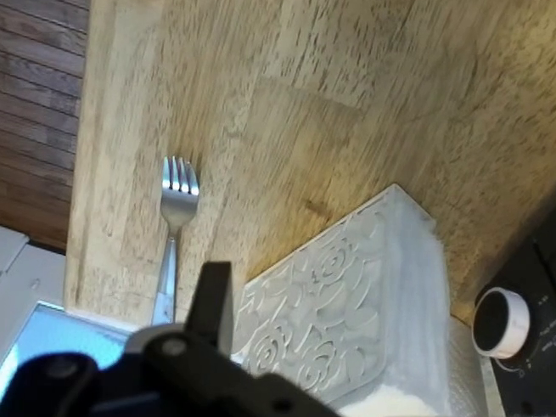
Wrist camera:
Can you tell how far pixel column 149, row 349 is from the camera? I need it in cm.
11.5 cm
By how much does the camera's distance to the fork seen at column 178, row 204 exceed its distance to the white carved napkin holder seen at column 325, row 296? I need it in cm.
7.0 cm
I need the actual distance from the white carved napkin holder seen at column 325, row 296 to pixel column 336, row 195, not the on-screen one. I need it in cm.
8.0 cm
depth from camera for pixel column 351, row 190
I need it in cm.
42.3 cm
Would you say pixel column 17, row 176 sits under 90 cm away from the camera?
no
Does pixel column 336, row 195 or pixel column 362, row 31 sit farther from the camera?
pixel column 336, row 195
